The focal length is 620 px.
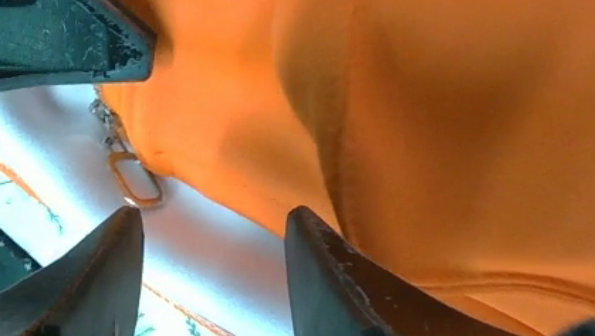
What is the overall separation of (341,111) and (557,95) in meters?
0.044

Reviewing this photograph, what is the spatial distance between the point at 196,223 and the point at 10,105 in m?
0.080

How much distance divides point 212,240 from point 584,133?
4.30 inches

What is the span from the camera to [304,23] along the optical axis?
13.7cm

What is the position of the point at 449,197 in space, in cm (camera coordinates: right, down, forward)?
(3.4, 0.7, 14.4)

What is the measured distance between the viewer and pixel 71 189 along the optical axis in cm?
19.2

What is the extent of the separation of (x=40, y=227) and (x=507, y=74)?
0.195 meters

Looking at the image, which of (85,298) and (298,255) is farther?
(298,255)

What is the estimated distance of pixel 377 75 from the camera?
0.140 m

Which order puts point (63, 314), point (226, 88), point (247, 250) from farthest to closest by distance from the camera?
point (247, 250)
point (226, 88)
point (63, 314)

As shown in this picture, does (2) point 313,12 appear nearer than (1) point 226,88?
Yes

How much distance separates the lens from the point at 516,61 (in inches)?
5.22

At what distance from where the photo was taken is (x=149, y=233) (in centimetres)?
19.6

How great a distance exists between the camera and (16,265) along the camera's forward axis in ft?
0.853

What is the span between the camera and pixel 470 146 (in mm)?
141

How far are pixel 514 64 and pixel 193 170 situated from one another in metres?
0.096

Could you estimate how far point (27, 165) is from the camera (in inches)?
7.85

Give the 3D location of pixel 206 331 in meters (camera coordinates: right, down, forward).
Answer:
(-0.033, 0.058, 0.217)

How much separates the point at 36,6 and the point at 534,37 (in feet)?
0.367

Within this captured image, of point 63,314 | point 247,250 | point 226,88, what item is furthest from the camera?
point 247,250

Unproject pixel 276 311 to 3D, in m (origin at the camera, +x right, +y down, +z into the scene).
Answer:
(-0.007, 0.043, 0.186)

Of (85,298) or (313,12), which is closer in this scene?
(85,298)

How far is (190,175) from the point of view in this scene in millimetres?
188
